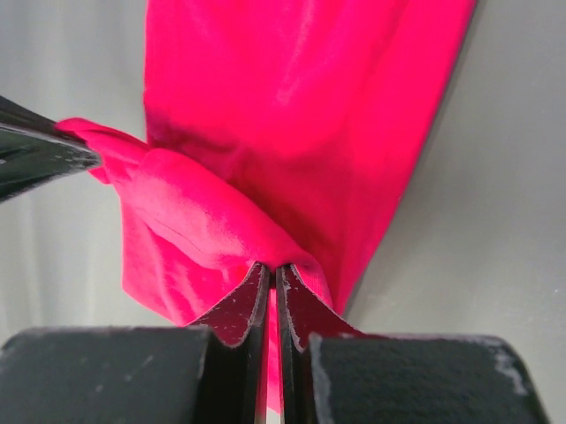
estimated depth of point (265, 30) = 0.202 m
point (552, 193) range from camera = 0.152 m
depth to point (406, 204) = 0.186 m
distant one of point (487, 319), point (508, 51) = point (487, 319)
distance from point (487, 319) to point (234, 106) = 0.188 m
